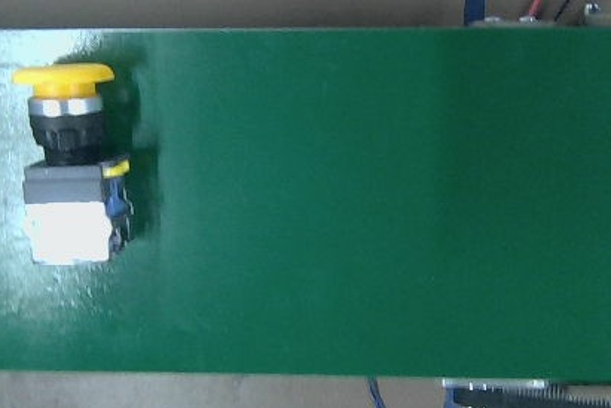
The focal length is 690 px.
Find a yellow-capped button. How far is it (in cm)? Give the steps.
Pixel: (61, 79)
Edges: (17, 84), (113, 78)
Span in pixels = √((113 − 17)² + (84 − 78)²) = 96 px
Actual span ≈ 3.8 cm
Distance from the camera = focal length × actual span / span in pixels = 690 × 3.8 / 96 = 27.3 cm
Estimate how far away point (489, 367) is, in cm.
30.3
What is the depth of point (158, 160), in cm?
30.1
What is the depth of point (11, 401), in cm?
39.5
